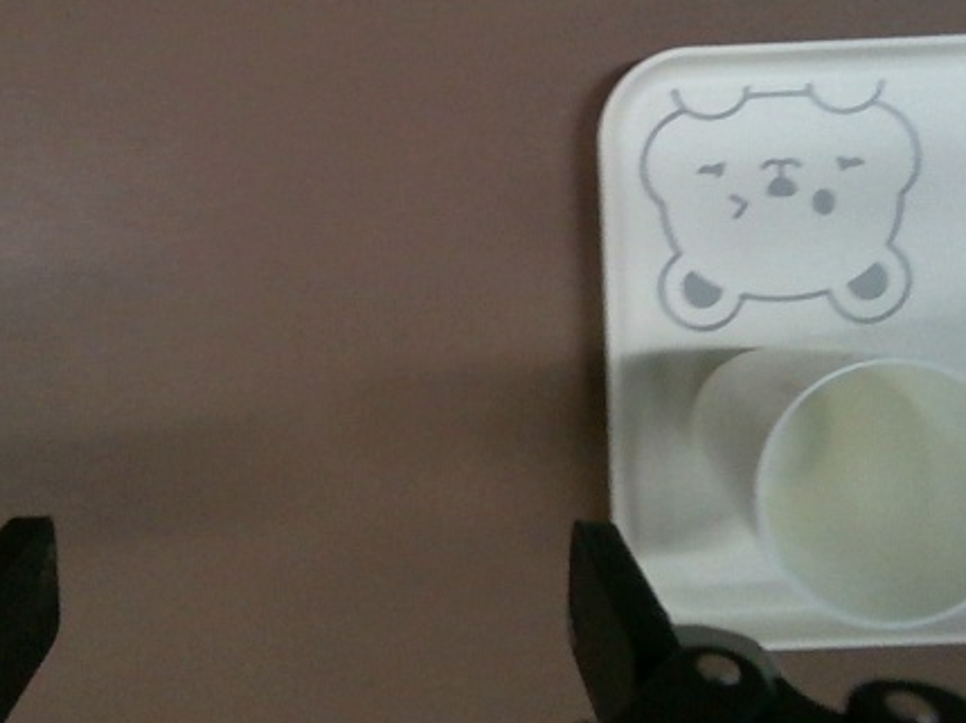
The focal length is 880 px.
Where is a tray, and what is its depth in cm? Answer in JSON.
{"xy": [924, 158], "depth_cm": 32.1}
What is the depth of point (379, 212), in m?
0.329
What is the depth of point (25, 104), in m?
0.331
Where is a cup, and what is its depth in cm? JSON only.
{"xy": [872, 474], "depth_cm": 31.4}
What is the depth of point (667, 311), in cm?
32.4
